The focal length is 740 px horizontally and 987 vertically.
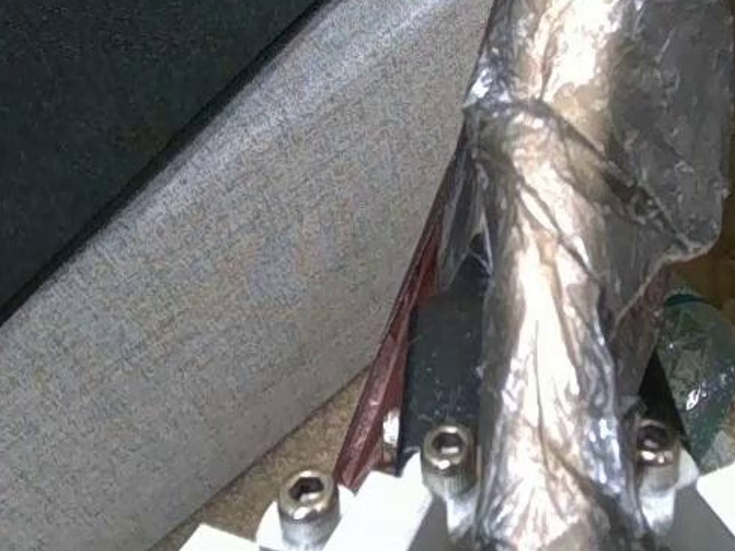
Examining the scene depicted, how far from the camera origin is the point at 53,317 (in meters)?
0.319

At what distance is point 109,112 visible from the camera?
0.937ft

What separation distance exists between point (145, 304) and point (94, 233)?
0.129 feet

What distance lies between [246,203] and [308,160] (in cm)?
3.2

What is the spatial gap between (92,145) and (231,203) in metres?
0.066

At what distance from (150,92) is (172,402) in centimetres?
13.7

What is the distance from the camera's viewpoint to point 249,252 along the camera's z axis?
359mm

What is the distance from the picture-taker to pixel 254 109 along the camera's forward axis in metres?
0.329

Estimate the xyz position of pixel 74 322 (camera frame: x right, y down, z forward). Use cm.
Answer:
(-12.2, 1.4, 32.7)

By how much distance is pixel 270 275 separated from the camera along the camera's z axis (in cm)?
37.6

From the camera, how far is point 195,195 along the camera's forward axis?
325 mm

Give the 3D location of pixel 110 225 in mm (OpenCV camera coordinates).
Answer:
(-104, -16, 314)

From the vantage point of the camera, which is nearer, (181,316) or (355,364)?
(181,316)

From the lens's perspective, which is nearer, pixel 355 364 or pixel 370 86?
pixel 370 86

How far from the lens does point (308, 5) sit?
33.3 cm

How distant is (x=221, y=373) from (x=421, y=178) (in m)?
0.130

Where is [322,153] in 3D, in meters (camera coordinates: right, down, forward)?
(-0.020, -0.044, 0.351)

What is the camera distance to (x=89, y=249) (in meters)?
0.312

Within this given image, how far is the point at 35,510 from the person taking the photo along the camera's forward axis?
37.5 cm

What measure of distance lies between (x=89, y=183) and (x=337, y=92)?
10.8cm
